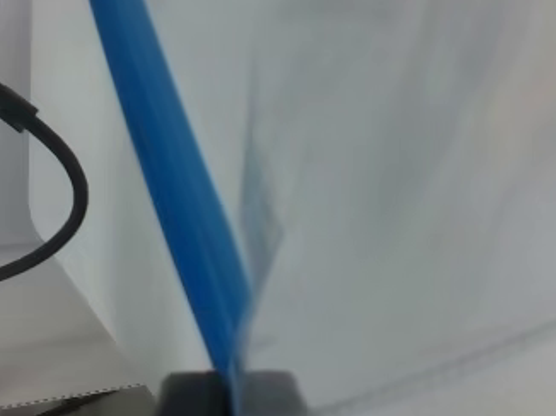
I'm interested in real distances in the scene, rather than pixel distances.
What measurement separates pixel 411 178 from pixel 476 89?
0.154ft

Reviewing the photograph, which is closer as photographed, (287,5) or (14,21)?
(287,5)

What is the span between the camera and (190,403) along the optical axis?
10.7 cm

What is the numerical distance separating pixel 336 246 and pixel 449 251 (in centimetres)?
6.5

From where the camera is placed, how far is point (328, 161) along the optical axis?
42.3cm

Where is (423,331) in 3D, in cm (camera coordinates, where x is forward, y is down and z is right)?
(38.3, 4.5, 5.2)

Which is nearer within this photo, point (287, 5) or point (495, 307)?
point (495, 307)

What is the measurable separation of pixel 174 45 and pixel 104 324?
24.4cm

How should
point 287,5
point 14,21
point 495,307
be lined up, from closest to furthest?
point 495,307, point 287,5, point 14,21

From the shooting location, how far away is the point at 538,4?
0.320 metres

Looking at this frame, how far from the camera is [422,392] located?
1.282 ft

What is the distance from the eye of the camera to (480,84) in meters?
0.344

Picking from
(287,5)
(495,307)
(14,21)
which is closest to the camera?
(495,307)

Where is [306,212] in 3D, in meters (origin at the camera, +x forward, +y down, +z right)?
(0.437, 0.002, 0.012)

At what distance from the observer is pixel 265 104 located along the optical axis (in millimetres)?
462

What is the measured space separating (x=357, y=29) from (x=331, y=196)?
6.8 cm

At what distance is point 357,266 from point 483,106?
0.309ft

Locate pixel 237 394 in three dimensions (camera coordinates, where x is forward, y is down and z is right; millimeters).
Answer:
(109, 20, -4)

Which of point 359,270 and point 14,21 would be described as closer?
point 359,270

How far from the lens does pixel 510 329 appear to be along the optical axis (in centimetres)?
34.8

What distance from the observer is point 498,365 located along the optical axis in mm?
356

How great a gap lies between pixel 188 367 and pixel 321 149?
196 millimetres

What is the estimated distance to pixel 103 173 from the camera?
2.176 ft
